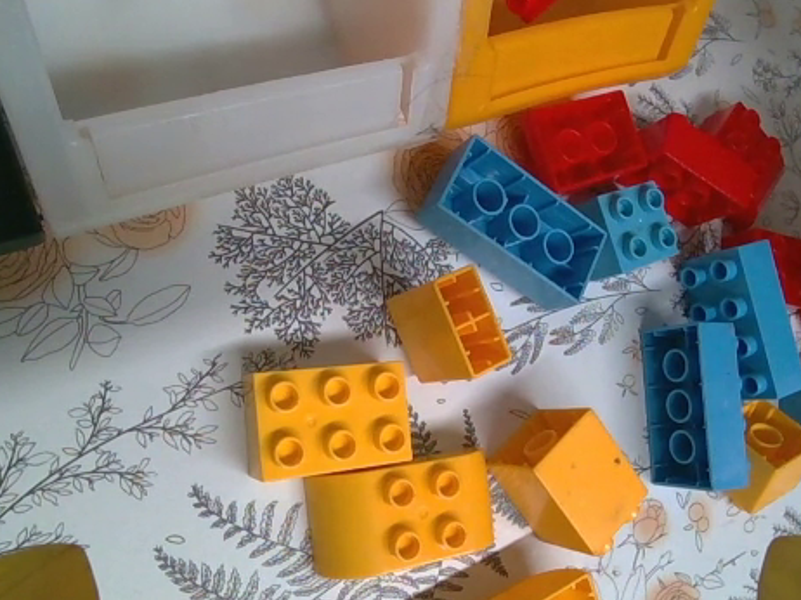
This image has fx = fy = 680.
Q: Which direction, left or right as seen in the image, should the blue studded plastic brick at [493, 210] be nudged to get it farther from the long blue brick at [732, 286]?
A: Left
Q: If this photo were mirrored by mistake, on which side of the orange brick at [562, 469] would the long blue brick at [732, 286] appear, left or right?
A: Left
